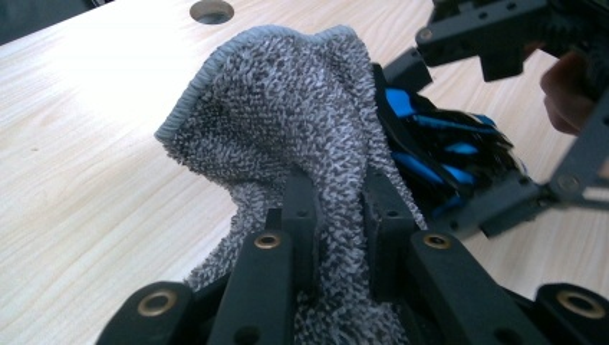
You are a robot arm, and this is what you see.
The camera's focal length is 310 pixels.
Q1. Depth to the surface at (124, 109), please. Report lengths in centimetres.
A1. Roughly 27.1 cm

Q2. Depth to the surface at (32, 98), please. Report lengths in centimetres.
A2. Roughly 26.7 cm

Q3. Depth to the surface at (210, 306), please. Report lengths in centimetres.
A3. Roughly 6.8 cm

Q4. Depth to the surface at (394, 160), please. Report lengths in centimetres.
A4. Roughly 10.0 cm

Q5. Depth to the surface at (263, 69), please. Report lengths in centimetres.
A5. Roughly 8.9 cm

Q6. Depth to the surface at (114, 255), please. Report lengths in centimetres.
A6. Roughly 21.0 cm

